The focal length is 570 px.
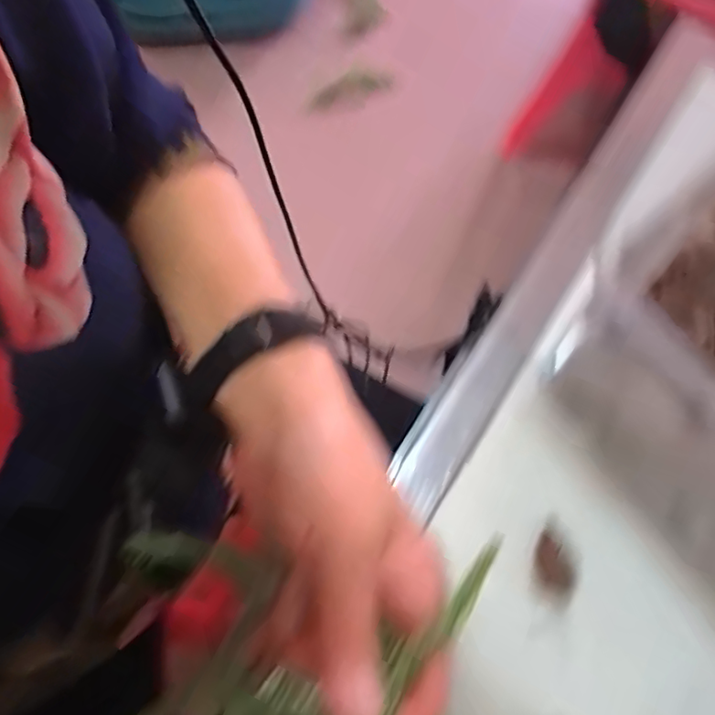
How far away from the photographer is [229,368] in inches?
9.75

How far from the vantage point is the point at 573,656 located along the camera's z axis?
307 mm

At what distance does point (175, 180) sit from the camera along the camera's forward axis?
29.5 cm

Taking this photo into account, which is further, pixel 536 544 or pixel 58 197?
pixel 536 544

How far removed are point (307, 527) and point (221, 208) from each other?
0.174 metres

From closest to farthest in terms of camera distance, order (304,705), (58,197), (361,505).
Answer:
(304,705), (361,505), (58,197)

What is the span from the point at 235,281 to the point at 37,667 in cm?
23.8

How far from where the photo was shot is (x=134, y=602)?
0.344 meters

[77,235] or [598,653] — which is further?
[598,653]

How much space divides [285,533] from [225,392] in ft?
0.232

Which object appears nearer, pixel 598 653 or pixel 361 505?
pixel 361 505

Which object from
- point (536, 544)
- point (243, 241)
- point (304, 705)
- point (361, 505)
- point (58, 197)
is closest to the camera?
point (304, 705)

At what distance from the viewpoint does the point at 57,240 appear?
0.754 ft

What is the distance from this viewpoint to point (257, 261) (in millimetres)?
289

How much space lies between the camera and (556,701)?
0.976 feet

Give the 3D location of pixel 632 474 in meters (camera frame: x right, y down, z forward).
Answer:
(0.157, 0.067, 0.327)

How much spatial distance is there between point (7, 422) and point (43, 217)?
82 mm

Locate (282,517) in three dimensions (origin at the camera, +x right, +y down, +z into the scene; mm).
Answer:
(-27, 57, 204)

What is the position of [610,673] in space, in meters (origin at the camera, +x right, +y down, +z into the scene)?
(0.134, 0.168, 0.304)

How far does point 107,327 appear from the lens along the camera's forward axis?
0.277 meters

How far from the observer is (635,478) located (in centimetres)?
32.6

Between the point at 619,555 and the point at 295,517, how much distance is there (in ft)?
0.704

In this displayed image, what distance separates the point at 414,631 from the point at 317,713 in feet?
0.134
